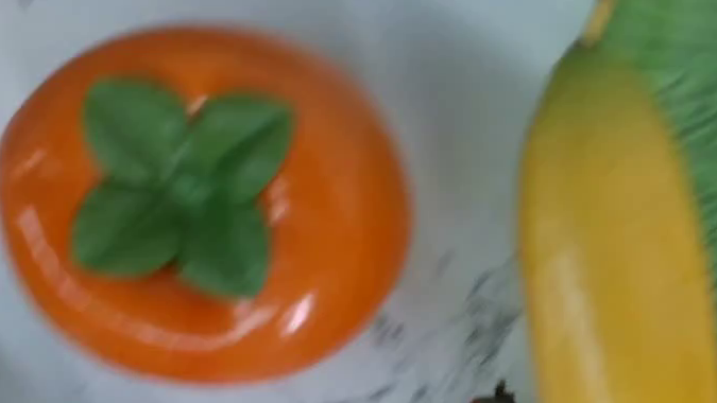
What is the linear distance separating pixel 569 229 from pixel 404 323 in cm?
8.6

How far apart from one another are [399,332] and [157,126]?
82mm

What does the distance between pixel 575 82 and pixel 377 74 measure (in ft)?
0.292

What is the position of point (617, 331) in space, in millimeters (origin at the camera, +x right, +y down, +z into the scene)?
(42, 21, 156)

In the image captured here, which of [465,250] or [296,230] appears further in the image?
[465,250]

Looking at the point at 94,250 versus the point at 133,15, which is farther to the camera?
the point at 133,15

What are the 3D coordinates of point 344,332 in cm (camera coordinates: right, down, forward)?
(-0.3, 2.7, 19.7)

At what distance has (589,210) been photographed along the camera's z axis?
16.0 cm

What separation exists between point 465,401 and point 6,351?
12.1 centimetres

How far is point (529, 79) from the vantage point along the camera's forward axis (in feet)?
0.801

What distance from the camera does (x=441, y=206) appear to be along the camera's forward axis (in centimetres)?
24.2

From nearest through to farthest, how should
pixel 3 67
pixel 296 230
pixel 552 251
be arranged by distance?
pixel 552 251
pixel 296 230
pixel 3 67

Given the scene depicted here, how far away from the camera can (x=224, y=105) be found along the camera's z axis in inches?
7.58

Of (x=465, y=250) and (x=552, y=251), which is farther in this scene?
(x=465, y=250)

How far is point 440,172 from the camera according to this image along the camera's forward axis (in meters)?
0.243

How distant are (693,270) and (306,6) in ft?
0.447

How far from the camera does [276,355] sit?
193 mm

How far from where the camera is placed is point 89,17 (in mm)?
267

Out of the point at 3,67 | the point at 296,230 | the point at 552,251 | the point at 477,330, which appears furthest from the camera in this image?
the point at 3,67

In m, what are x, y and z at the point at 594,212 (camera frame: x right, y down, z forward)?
(0.039, 0.002, 0.159)

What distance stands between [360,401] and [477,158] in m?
0.068

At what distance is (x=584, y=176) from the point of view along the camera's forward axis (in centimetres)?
16.1

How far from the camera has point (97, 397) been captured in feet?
0.817
